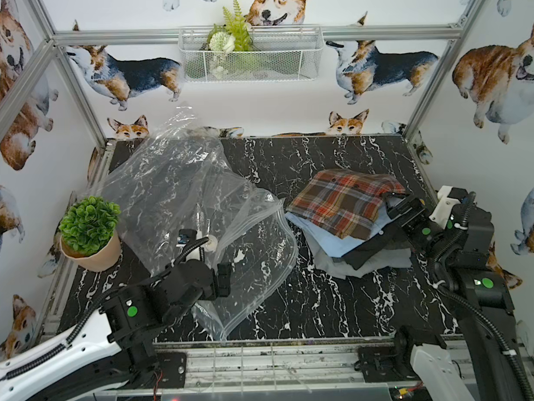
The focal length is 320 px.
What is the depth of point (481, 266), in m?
0.54
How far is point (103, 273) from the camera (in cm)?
91.2
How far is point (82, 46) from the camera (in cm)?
97.7
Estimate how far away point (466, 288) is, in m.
0.50
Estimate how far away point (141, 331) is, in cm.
50.1
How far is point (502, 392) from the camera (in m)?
0.43
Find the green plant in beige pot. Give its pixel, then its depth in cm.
(90, 238), 82.5 cm
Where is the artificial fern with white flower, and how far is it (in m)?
(234, 35), 0.832 m
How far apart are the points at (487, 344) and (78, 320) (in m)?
0.87
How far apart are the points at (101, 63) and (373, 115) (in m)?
0.97
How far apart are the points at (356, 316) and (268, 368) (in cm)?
25.7
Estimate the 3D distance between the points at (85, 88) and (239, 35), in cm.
58.4
